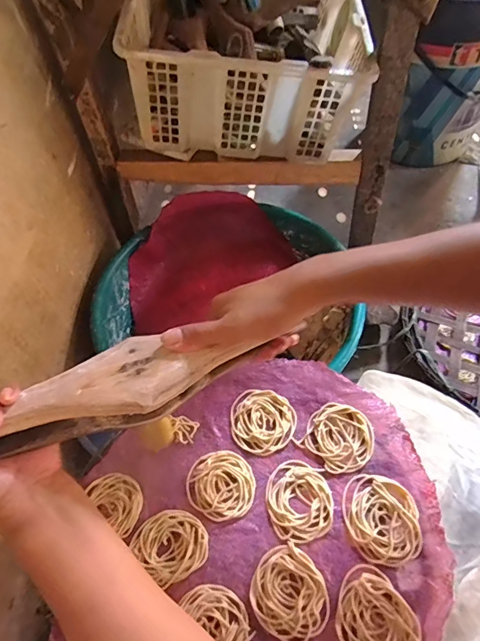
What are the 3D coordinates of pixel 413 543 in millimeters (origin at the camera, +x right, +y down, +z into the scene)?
(163, 209, 408)

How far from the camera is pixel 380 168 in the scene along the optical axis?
0.755 metres

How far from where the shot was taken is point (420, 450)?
57.6 cm

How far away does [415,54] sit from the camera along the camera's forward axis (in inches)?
36.81

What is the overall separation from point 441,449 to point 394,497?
18.2 centimetres

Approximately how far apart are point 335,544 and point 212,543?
11.9 cm

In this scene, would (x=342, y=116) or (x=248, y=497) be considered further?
(x=342, y=116)

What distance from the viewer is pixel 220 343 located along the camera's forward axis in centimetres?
35.7

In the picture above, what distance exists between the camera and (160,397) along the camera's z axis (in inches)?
13.52

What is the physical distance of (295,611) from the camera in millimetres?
388

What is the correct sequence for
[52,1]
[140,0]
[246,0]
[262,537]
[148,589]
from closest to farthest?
1. [148,589]
2. [262,537]
3. [52,1]
4. [140,0]
5. [246,0]

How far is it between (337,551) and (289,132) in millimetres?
594

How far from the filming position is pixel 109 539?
337 mm

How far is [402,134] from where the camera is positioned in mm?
1098

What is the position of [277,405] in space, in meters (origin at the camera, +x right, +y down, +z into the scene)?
(0.043, 0.098, 0.497)

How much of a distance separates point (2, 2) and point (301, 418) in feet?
2.064

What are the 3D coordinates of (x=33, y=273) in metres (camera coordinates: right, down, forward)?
(-0.291, -0.067, 0.611)

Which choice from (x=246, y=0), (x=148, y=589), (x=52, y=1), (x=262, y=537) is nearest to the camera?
(x=148, y=589)

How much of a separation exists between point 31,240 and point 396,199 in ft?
2.673

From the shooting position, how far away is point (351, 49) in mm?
699

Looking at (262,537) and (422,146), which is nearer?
(262,537)

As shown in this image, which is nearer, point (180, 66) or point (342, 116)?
point (180, 66)

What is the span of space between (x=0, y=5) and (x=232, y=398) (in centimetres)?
56.5
